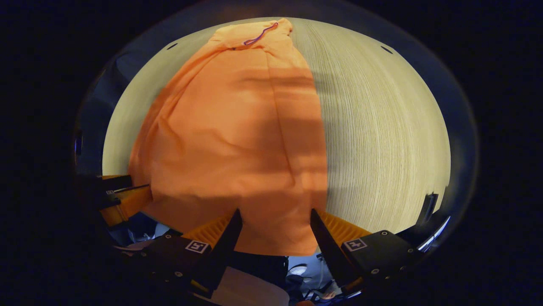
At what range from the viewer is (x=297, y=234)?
0.140m

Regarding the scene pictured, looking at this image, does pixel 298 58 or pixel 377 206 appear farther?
pixel 298 58

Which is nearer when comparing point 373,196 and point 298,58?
point 373,196

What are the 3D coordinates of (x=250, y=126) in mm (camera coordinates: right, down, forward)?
(-26, -41, 159)

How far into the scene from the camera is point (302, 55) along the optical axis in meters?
0.167

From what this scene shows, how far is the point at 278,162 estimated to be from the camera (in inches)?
6.00

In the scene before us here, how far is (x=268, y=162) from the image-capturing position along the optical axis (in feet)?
0.500

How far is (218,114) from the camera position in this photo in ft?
0.536

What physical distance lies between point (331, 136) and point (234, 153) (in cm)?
11.8

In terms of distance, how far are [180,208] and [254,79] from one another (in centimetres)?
23.7

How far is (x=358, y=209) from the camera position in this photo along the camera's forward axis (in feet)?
0.463

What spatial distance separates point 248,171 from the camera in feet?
0.499

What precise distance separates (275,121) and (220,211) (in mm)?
143

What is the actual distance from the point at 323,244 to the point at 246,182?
0.110 metres

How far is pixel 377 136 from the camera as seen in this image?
146 millimetres

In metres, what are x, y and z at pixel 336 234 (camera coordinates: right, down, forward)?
(0.052, 0.072, 0.085)

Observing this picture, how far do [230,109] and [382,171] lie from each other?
226 millimetres

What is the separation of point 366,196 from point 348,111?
5.20 inches

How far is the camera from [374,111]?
0.489ft

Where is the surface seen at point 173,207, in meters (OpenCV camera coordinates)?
(-0.152, 0.088, 0.154)

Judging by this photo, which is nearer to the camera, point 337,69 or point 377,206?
point 377,206
